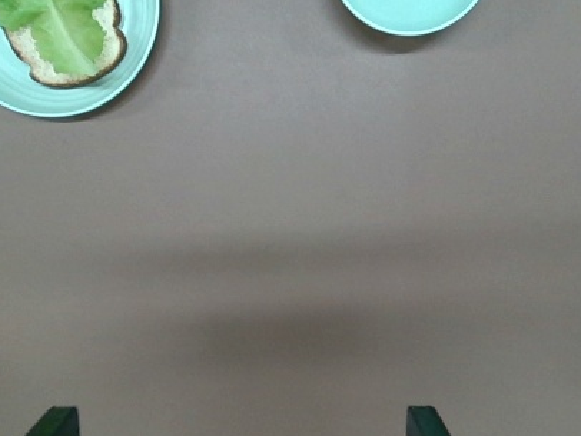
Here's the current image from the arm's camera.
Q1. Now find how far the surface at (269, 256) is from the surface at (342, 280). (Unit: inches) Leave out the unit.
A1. 2.9

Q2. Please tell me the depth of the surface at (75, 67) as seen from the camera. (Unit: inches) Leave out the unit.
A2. 18.3

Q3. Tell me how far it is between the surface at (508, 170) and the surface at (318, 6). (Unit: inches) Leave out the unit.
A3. 9.1

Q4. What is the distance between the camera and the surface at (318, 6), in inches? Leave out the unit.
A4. 19.5

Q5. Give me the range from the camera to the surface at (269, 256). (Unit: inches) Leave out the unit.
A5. 21.0

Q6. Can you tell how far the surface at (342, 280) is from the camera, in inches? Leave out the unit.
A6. 21.1

